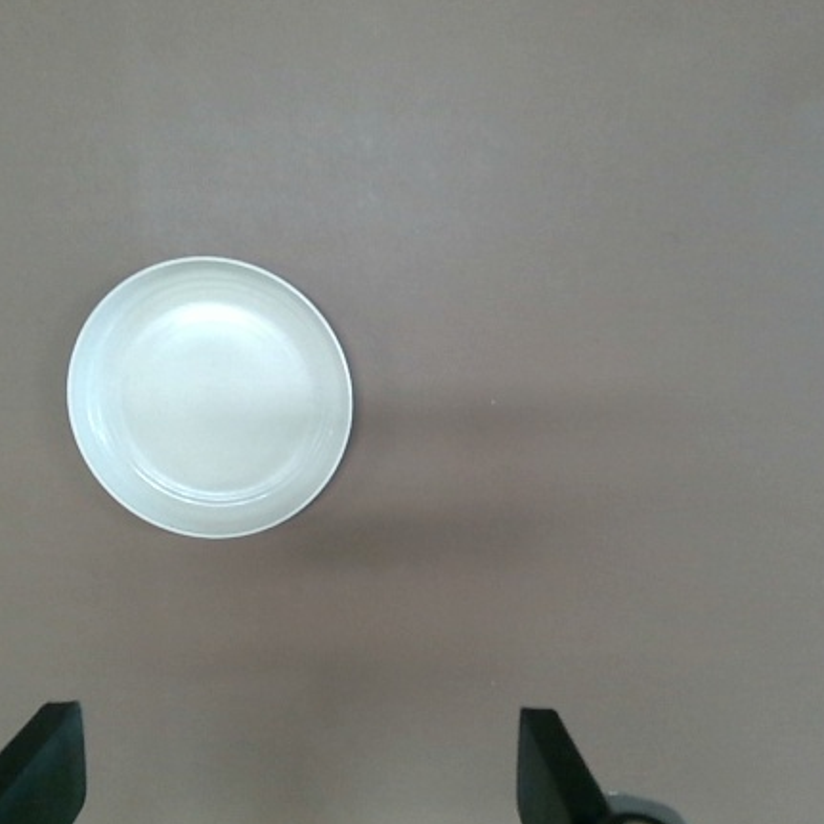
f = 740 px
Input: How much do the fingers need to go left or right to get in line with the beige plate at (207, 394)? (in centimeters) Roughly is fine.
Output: 9 cm left
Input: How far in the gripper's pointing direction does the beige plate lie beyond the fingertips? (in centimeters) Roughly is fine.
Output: approximately 38 cm
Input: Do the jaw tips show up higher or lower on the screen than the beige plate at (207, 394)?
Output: lower
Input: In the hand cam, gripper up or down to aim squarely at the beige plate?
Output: up
